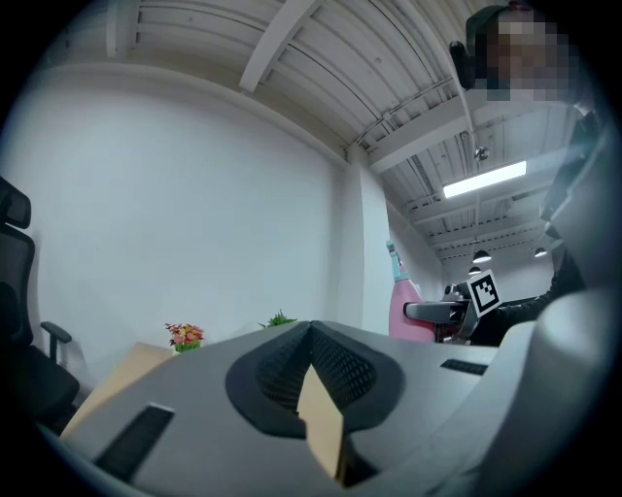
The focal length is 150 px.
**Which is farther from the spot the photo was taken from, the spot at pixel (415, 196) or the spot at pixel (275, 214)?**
The spot at pixel (415, 196) is further away.

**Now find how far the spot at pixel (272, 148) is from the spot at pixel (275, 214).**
Around 0.9 m.

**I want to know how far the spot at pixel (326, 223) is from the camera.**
I'd say 1.9 m.

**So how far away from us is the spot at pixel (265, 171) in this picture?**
It's roughly 1.4 m from the lens.

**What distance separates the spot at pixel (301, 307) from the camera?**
The depth is 1.4 m.

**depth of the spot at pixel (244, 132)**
That's 1.3 m.

